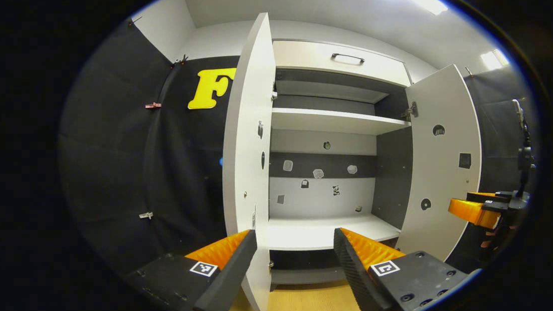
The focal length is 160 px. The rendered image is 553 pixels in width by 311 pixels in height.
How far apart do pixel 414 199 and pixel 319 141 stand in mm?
489

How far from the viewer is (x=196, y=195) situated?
78.6 centimetres

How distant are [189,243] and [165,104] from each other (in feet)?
3.253

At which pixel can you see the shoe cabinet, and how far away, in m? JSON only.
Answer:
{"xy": [324, 123], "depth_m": 0.543}

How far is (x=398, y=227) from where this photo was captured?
0.423m

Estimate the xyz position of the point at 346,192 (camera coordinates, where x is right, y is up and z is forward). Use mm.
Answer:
(331, -202, 691)

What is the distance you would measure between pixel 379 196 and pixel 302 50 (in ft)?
2.512

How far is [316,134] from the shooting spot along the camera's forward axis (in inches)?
27.96

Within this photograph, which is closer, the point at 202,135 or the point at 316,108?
the point at 316,108

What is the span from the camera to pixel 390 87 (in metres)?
0.434

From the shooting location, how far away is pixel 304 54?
0.419m

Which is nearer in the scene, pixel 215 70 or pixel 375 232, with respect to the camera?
pixel 375 232

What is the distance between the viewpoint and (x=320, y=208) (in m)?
0.694

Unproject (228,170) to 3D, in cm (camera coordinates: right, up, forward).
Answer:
(-4.6, -1.6, 14.8)

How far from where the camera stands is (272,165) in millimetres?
712

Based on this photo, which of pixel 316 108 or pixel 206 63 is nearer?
pixel 316 108

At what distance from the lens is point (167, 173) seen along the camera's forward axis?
77.4cm

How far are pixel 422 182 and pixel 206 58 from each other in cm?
136.3
